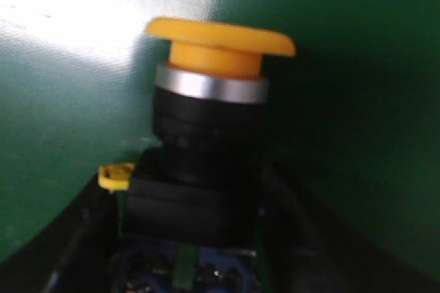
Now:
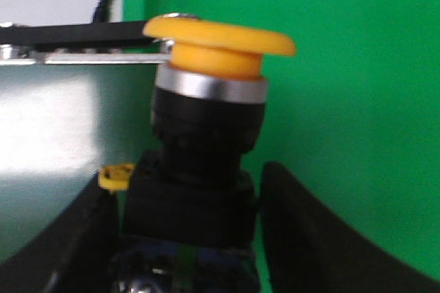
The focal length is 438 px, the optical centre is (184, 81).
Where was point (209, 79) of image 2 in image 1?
moved
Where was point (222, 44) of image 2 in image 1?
moved
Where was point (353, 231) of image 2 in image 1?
on the gripper
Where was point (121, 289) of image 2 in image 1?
on the gripper
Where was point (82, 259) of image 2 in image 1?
on the gripper
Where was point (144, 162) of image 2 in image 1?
on the gripper
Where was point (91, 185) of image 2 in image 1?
on the gripper
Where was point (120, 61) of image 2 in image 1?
out of view
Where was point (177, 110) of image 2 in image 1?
moved
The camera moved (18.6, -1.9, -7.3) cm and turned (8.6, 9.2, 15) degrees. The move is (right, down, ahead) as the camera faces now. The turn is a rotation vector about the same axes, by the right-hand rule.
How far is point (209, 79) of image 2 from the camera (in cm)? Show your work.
Match in image 1: it moved, so can't triangulate
Depth by eye ≈ 9.6 cm
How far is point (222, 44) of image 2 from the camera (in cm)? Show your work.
Match in image 1: it moved, so can't triangulate
Depth by eye ≈ 9.6 cm
